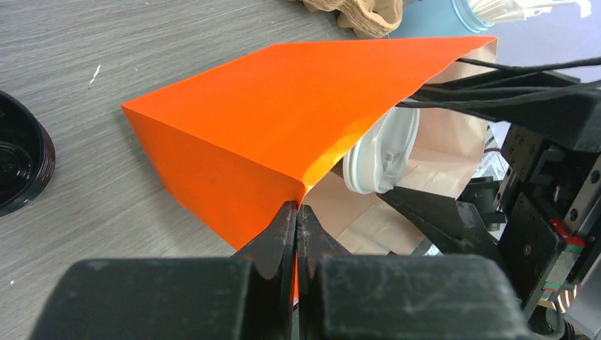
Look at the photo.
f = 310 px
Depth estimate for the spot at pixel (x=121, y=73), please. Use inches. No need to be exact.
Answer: roughly 14 in
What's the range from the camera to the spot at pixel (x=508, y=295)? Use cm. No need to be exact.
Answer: roughly 3 cm
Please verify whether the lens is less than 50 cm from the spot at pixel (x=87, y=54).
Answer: yes
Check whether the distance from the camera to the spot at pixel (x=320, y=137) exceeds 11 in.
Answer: no
